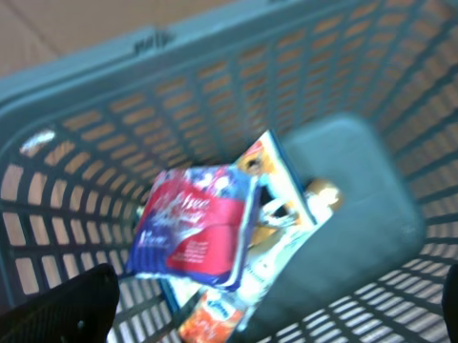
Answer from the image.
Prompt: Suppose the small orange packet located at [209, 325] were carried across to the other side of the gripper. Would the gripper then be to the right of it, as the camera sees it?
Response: No.

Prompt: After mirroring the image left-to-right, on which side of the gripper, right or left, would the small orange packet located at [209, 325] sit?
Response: Right.

